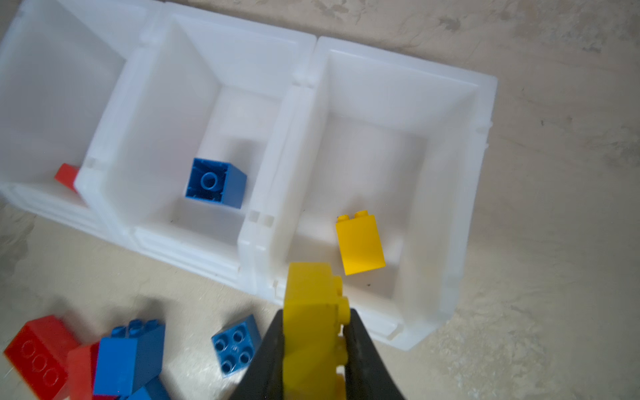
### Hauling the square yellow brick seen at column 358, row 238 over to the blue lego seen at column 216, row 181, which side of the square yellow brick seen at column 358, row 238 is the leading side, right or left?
Left

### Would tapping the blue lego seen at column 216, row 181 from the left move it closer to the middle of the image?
Yes

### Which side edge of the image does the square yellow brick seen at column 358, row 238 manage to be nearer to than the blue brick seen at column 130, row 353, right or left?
Right

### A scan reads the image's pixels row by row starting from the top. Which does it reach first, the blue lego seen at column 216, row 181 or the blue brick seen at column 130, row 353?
The blue lego

